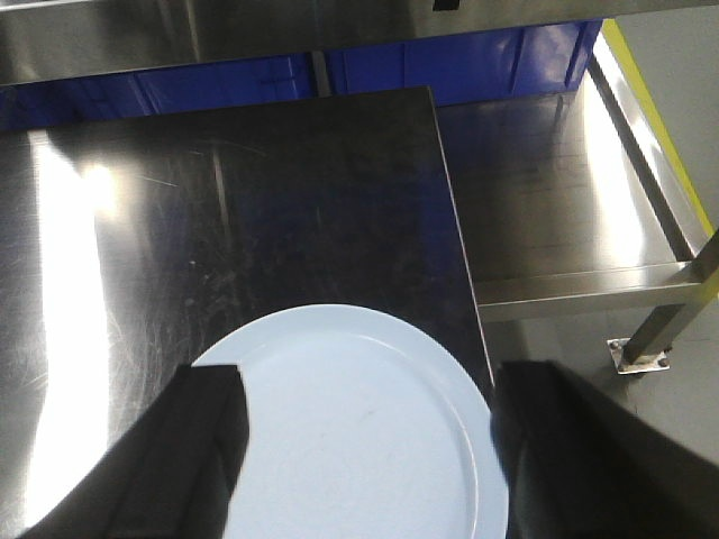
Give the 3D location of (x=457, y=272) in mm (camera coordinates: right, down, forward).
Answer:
(64, 15, 358)

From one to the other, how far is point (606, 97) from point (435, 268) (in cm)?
79.7

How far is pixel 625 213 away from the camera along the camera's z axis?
2.824 feet

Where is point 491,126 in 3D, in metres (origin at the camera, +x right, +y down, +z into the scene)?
(0.238, -0.222, 1.001)

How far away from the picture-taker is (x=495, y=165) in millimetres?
946

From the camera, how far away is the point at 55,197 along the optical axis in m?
0.42

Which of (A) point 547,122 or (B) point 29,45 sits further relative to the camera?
(A) point 547,122

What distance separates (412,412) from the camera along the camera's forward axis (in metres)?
0.30

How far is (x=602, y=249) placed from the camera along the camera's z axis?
82.8 cm

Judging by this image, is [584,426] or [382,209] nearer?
[584,426]

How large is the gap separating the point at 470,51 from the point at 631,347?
588 mm

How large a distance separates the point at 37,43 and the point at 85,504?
42.4 cm

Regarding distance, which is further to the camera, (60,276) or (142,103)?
(142,103)

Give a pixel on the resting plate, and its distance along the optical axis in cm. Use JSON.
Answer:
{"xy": [360, 438], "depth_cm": 29.8}

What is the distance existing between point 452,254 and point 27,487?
0.912 ft

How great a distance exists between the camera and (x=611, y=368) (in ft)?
3.48

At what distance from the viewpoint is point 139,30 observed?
0.41 metres

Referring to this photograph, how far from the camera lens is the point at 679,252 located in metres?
0.80
